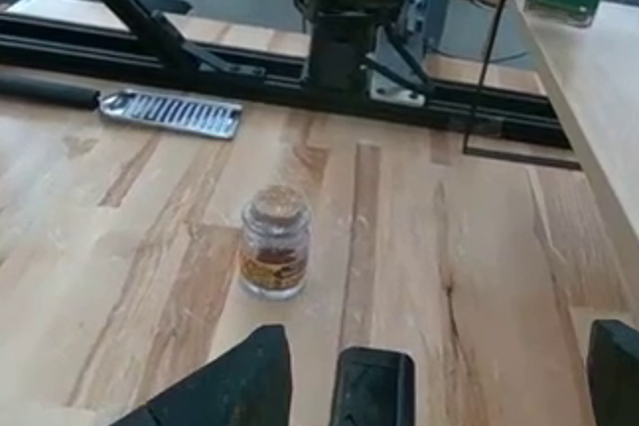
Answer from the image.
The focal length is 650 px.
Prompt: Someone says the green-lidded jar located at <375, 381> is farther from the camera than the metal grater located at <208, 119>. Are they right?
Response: No

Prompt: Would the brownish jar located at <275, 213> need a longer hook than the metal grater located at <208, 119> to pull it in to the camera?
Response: No

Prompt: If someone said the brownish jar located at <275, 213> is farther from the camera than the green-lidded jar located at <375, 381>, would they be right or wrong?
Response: Right

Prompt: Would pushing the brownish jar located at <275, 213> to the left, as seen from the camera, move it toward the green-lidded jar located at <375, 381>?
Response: No

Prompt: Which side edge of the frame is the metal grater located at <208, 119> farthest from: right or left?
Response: Right

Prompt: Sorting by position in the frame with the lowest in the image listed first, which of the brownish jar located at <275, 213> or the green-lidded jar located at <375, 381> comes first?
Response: The green-lidded jar

